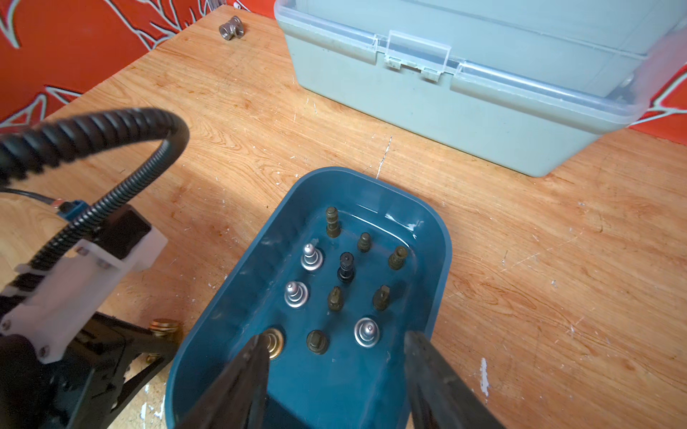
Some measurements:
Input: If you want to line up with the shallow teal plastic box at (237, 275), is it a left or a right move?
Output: left
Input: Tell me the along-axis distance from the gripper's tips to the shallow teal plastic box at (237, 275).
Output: 10.2 centimeters
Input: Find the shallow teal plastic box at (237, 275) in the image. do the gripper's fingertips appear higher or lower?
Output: lower
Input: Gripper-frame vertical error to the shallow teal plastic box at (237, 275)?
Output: down by 5.6 centimeters
